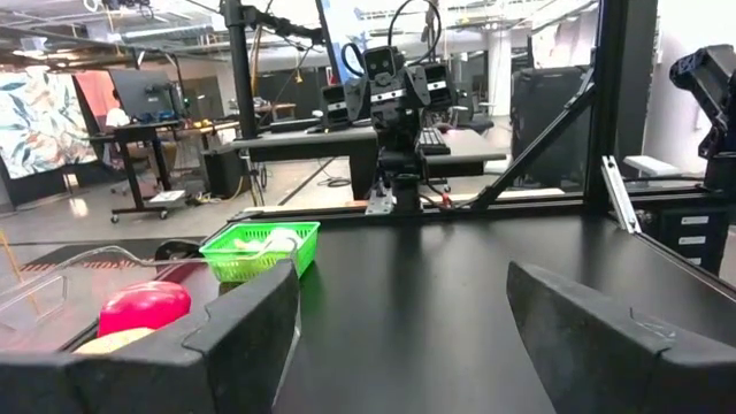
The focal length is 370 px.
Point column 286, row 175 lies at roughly 4698 mm from the camera.
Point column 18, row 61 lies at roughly 4639 mm from the camera.
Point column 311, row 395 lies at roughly 331 mm from the camera.
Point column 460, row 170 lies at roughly 1075 mm from the camera.
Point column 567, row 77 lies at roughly 1743 mm from the camera.
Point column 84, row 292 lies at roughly 420 mm from the camera.
